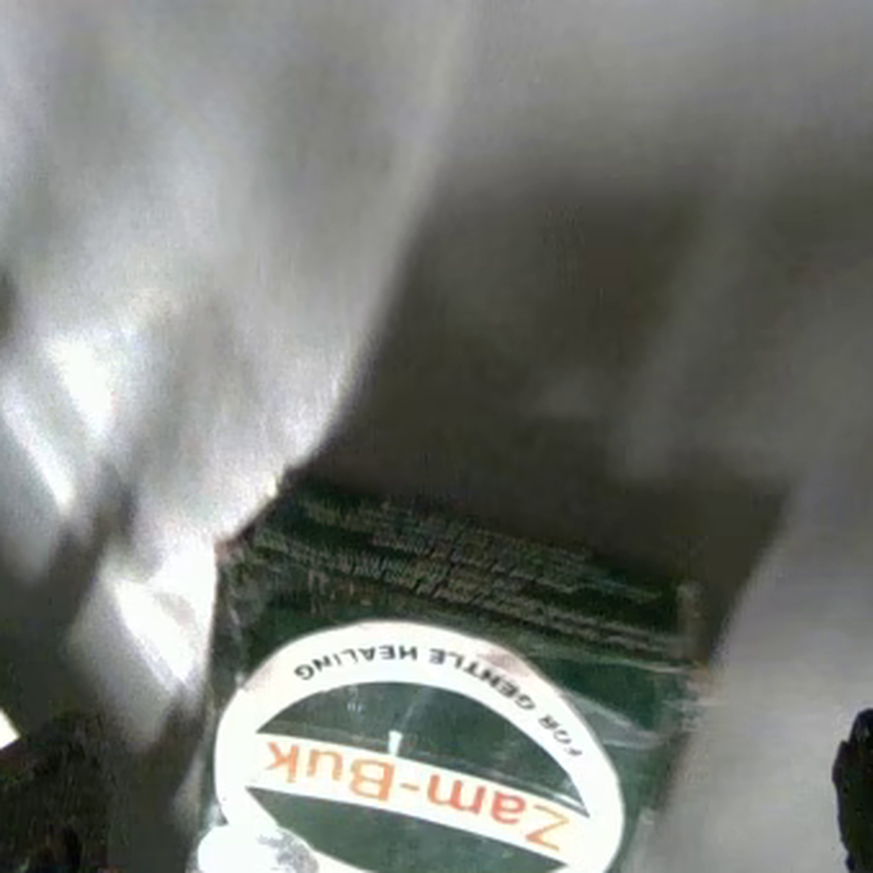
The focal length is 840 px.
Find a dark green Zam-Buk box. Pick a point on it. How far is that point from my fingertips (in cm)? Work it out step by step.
Where the fingertips would meet: at (458, 761), depth ≈ 9.5 cm
Dark green Zam-Buk box: at (451, 686), depth ≈ 10.7 cm
Forward = object depth − fingertip depth = 10.7 − 9.5 = 1.2 cm
Right of the fingertips ≈ -0.1 cm
Down from the fingertips ≈ -0.6 cm
Total distance = √(forward² + right² + down²) = √(1.2² + (-0.1)² + (-0.6)²) = 1.3 cm
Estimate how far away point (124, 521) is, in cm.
13.5
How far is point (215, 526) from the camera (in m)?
0.133
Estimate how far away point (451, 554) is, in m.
0.117
